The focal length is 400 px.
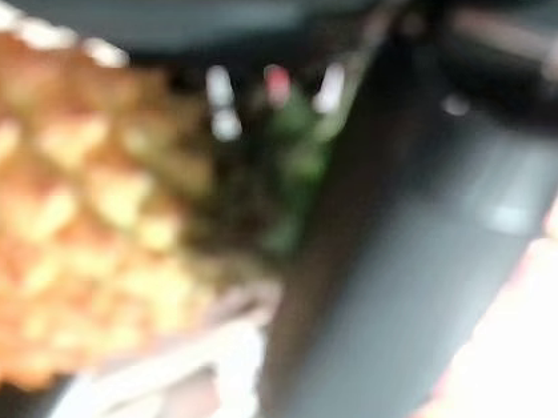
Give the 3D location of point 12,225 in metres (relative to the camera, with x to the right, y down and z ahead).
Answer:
(-0.061, 0.004, 0.093)

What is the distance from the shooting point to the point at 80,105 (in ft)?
0.30

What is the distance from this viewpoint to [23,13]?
6.4 centimetres

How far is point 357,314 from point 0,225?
0.08m

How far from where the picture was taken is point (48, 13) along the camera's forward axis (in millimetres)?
62

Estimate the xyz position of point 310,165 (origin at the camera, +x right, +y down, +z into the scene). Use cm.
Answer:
(0.9, -1.2, 10.9)

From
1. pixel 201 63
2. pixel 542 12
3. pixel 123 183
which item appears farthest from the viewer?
pixel 123 183

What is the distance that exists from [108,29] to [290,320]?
2.45 inches

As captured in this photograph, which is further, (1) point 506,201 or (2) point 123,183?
(2) point 123,183

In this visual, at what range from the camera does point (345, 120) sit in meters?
0.07

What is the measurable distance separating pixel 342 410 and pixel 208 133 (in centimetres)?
7.1

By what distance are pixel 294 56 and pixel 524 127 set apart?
0.129 ft

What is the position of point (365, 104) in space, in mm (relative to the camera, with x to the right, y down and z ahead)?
(13, -16, 60)

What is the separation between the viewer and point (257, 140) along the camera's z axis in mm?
110

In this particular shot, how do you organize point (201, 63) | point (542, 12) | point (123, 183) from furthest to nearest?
point (123, 183) > point (201, 63) > point (542, 12)

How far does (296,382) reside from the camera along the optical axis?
3.37 inches

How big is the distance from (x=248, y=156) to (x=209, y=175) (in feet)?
0.04

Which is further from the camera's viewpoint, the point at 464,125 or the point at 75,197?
the point at 75,197

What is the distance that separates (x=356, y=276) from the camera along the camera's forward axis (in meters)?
0.07

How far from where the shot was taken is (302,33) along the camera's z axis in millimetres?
64

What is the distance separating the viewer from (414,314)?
6.6 cm

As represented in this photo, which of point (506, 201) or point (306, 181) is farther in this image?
point (306, 181)
